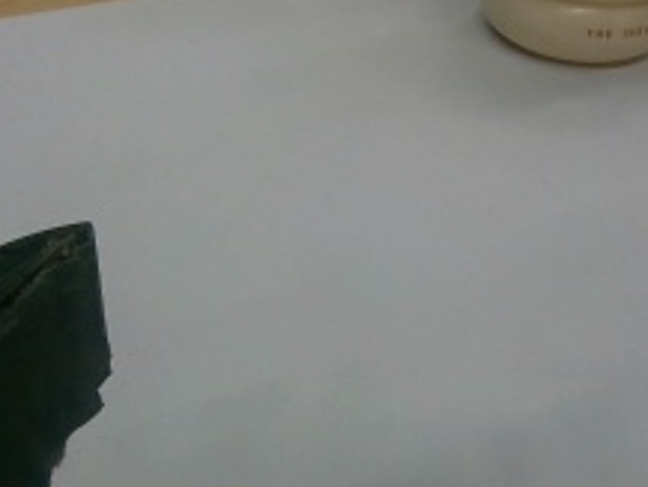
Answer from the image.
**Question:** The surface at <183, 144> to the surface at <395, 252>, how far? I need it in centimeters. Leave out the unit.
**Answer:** 10.7

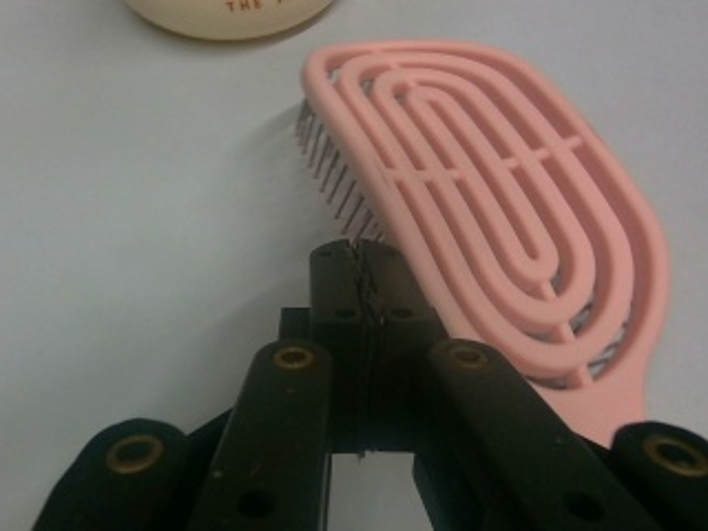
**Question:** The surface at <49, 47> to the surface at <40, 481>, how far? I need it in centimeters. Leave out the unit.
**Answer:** 15.5

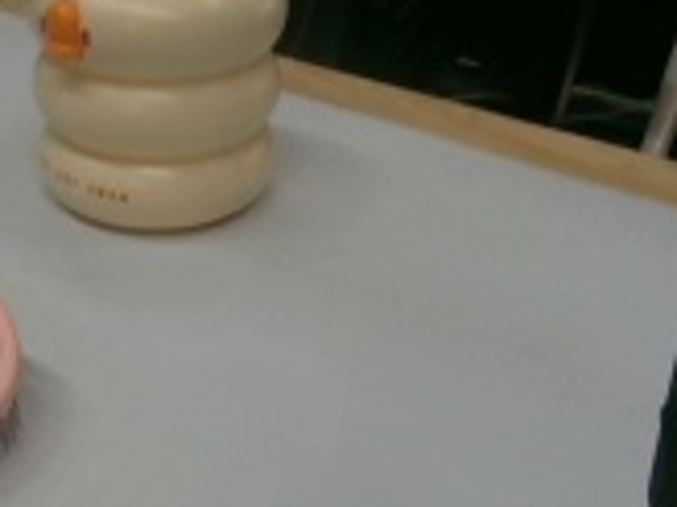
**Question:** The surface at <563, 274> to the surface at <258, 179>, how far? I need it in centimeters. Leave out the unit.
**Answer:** 12.6

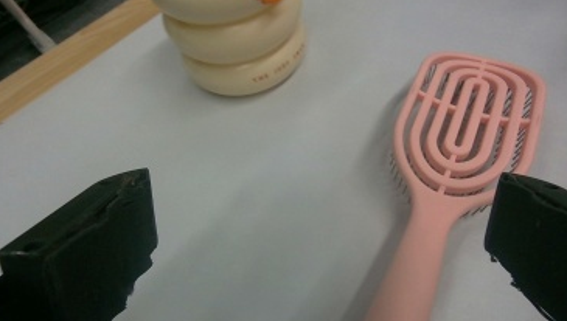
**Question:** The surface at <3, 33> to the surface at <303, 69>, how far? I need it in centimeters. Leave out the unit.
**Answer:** 181.0

